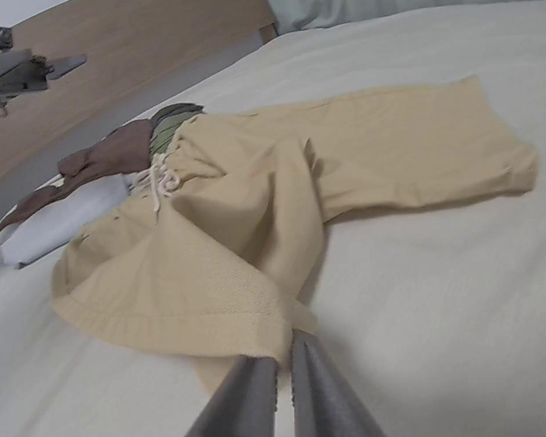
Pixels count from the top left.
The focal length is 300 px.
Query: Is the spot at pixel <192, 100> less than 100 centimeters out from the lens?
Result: yes
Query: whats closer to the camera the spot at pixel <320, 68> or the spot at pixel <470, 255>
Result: the spot at pixel <470, 255>
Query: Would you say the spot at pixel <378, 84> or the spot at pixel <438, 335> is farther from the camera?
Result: the spot at pixel <378, 84>
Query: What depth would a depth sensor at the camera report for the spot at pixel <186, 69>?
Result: approximately 107 centimeters
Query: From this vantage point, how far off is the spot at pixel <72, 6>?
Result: approximately 74 centimeters
